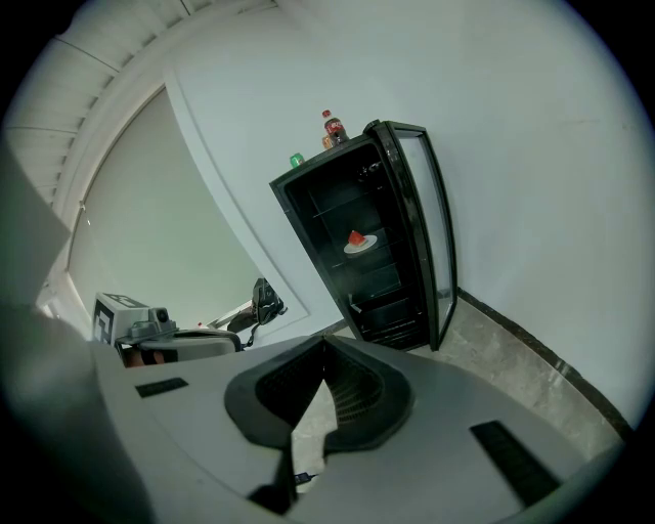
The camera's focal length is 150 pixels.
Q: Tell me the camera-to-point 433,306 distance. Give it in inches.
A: 22.3
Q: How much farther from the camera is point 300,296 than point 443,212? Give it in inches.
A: 16.5
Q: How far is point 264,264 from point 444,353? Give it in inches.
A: 47.2
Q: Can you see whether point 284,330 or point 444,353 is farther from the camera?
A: point 284,330
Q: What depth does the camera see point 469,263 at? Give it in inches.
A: 27.4
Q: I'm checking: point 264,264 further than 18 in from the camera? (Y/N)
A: Y
